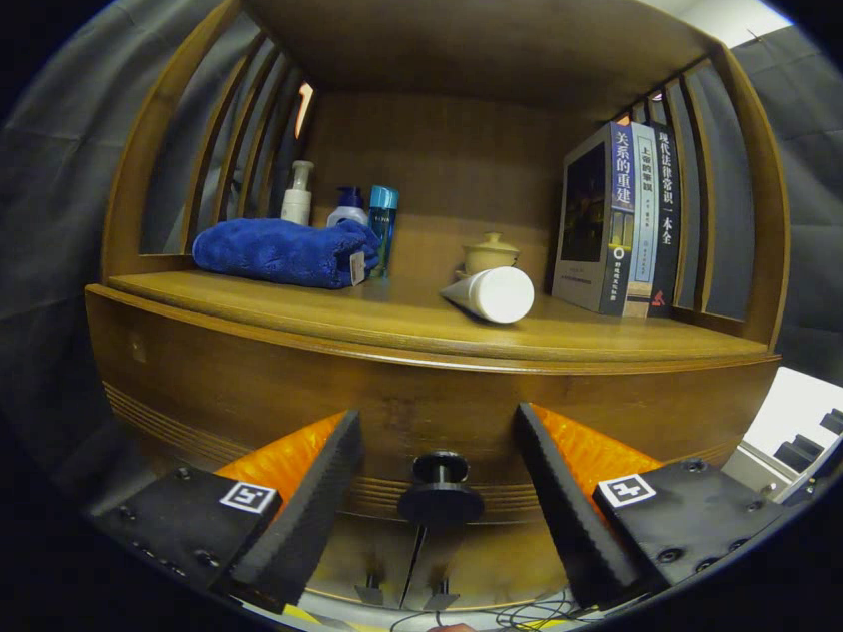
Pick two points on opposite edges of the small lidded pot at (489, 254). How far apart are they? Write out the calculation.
Physical size ≈ 6.9 cm
Opposite edges: (463, 258), (512, 247)
Size in the image = √((512 - 463)² + (258 - 247)²) = 50 px
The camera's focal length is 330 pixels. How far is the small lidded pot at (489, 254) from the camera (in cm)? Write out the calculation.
Distance = focal length × physical size / size in the image = 330 × 6.9 / 50 = 45.5 cm
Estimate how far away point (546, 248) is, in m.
0.53
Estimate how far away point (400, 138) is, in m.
0.51
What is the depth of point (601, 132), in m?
0.32
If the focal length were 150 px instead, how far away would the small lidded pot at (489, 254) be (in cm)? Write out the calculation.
Distance = focal length × physical size / size in the image = 150 × 6.9 / 50 = 20.7 cm
